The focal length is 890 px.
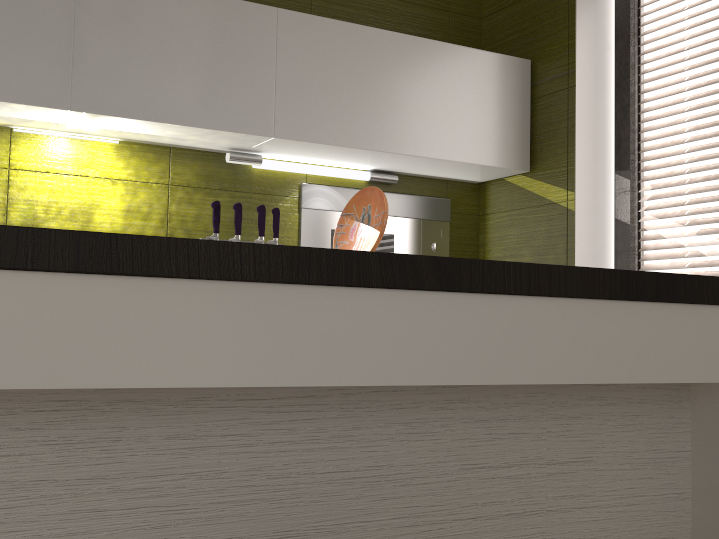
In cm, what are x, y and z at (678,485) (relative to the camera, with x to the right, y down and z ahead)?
(66, 45, 187)

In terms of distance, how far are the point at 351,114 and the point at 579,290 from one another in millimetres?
1665

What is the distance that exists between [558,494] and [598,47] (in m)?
2.05

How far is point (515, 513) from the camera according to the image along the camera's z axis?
1.66 metres

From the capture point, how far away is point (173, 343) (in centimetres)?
115

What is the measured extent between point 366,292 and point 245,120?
1.65 metres

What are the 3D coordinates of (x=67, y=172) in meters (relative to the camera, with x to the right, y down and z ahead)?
(-0.95, -0.32, 2.86)

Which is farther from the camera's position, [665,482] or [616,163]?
[616,163]

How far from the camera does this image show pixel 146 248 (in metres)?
1.13

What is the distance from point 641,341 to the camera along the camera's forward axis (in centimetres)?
156

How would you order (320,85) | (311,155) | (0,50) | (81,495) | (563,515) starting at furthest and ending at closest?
(311,155) > (320,85) > (0,50) > (563,515) > (81,495)

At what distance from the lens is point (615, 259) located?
10.5ft

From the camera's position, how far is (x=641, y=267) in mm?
3161

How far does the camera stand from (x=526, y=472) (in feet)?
5.51

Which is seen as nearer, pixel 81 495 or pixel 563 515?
pixel 81 495

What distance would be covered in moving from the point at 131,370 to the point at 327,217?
2216 millimetres

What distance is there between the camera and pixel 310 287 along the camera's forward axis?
125 centimetres

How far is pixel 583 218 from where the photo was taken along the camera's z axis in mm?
3193

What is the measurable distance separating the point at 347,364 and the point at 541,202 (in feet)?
7.25

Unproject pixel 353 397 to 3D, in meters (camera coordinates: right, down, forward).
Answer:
(-0.01, 0.22, 1.51)

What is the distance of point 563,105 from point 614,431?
1.74 meters

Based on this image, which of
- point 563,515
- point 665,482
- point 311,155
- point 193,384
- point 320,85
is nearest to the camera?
point 193,384

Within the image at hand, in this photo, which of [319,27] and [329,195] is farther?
[329,195]
